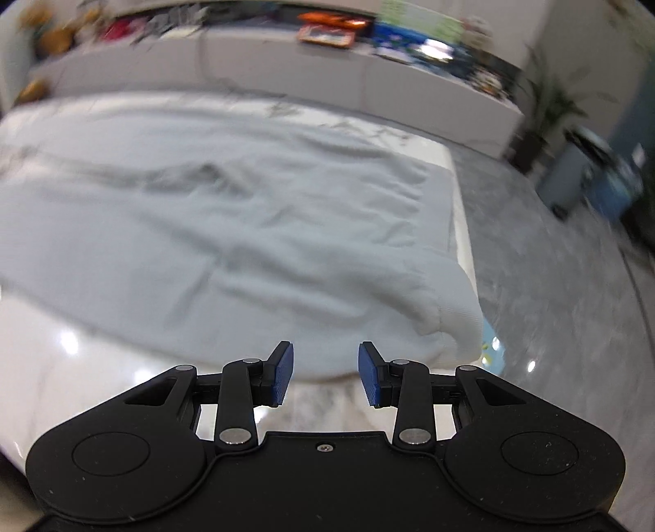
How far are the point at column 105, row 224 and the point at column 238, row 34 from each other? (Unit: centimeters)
138.9

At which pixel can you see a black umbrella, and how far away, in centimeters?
not found

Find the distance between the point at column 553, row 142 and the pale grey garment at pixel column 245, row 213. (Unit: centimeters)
177.6

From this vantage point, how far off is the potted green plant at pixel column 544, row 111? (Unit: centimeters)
107.6

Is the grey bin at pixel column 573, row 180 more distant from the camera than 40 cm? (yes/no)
yes

